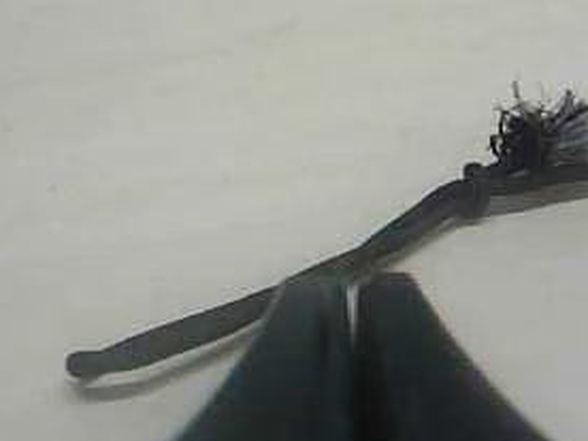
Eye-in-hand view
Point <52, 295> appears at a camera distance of 43.4 cm.
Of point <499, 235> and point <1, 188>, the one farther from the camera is point <1, 188>.
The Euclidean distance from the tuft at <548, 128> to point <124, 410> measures 22.1 cm.
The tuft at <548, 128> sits 46.5 cm from the camera.
